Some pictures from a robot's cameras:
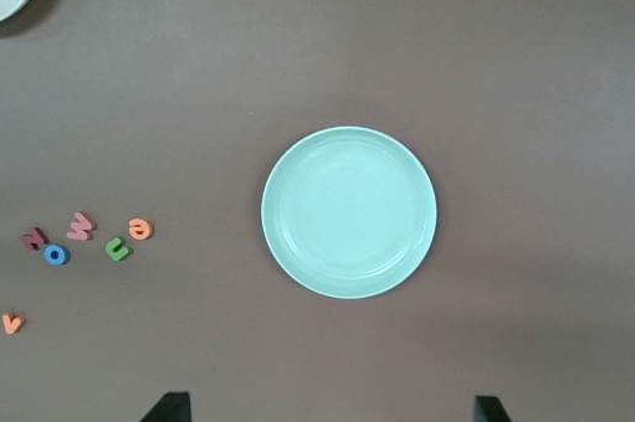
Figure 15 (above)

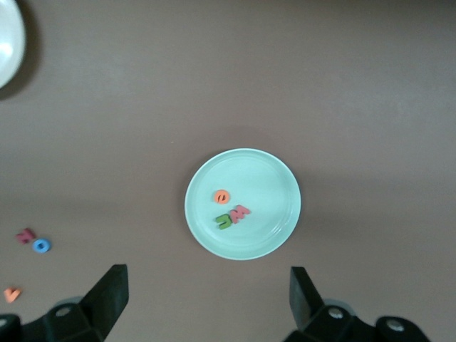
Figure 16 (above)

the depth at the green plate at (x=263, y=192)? 487 mm
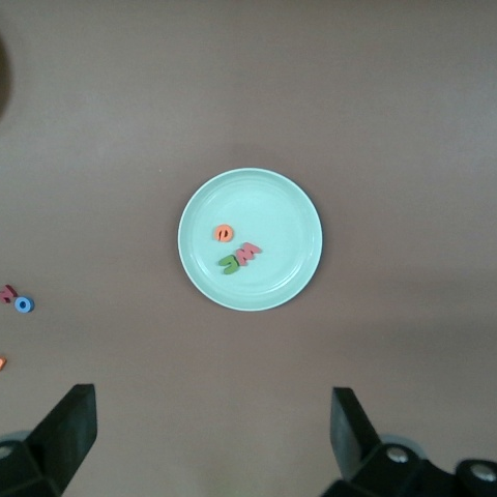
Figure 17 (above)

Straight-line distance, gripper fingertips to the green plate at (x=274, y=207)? 417 mm
